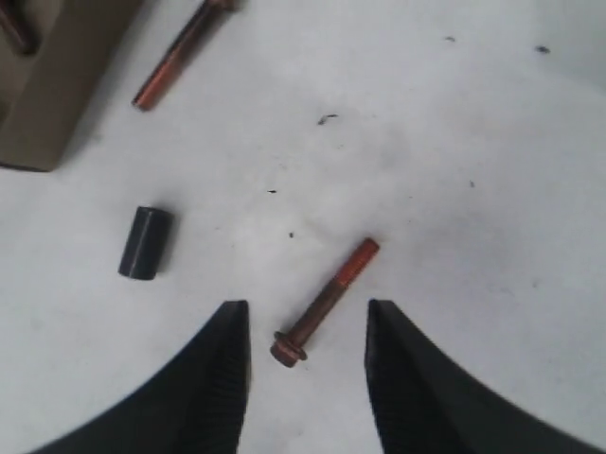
Tell me how far into the scene the loose sleeve at (x=145, y=242) sits, measured from the camera. Give it in mm.
=> ~219 millimetres
If you measured the loose sleeve at (x=145, y=242) with a tape, what would you get along its longest side in mm?
=> ~34 millimetres
How wide is the loose sleeve at (x=145, y=242) from the gripper's point of view in mm?
=> ~18 millimetres
